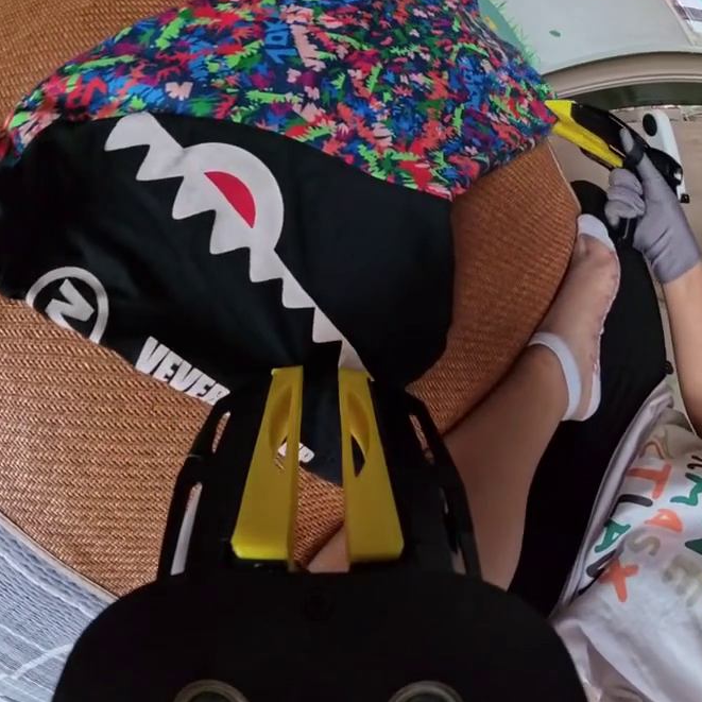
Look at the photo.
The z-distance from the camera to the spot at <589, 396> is 445 millimeters.
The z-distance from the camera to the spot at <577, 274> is 474 millimeters.
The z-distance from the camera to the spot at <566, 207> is 467 millimeters.
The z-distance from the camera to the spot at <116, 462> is 224 millimeters.
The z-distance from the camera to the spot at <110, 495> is 224 millimeters.
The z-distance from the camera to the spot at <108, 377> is 214 millimeters.
